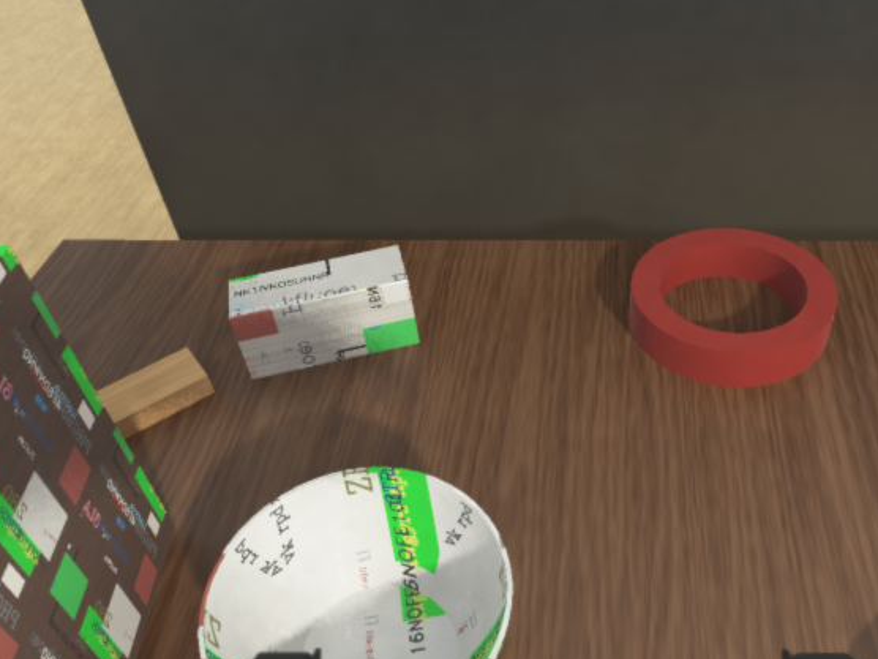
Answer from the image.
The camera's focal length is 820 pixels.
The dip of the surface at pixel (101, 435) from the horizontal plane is 90 deg.
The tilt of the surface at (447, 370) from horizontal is 0 deg.
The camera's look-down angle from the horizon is 41 deg.
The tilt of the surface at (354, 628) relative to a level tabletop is 0 deg.
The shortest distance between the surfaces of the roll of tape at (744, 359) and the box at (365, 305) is 11.9 cm.
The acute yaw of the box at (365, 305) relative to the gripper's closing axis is 13 deg.
